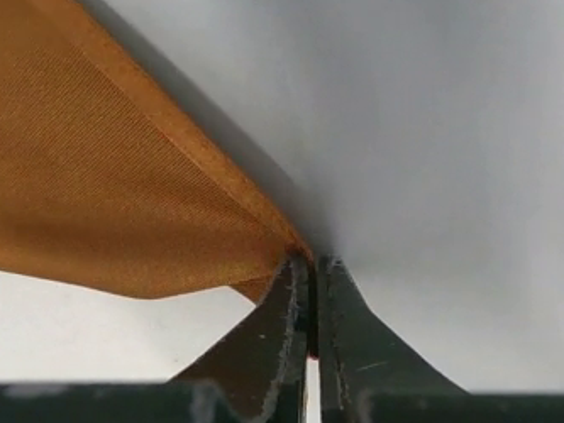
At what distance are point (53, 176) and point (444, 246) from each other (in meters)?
0.094

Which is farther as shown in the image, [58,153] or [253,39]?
[58,153]

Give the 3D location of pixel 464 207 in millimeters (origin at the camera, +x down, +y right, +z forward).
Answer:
(-1, 37, 133)

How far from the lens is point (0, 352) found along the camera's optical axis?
0.224 m

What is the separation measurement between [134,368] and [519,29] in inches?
5.88

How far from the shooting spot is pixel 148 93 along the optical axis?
140 millimetres

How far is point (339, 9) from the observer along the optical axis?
11.8 centimetres

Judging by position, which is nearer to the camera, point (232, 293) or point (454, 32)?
point (454, 32)

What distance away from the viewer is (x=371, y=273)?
0.498 ft

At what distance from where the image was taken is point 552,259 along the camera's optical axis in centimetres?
13.3

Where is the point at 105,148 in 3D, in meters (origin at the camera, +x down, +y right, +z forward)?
(-0.014, -0.040, 0.152)

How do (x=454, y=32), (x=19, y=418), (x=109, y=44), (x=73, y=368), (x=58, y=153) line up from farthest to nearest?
(x=73, y=368) → (x=58, y=153) → (x=109, y=44) → (x=454, y=32) → (x=19, y=418)

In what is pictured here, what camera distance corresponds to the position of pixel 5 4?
13.9 centimetres

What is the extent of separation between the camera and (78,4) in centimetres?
13.6

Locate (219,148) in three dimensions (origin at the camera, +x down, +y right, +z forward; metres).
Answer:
(-0.014, -0.013, 0.144)

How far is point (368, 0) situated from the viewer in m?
0.116

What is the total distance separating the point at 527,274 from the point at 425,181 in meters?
0.030

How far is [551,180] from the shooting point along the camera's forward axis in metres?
0.123

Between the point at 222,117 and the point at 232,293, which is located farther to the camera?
the point at 232,293

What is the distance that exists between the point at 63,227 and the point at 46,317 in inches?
1.77

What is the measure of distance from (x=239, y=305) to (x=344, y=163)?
0.055 m

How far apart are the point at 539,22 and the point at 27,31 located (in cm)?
10.3

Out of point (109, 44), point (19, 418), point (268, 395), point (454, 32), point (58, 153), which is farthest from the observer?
point (58, 153)
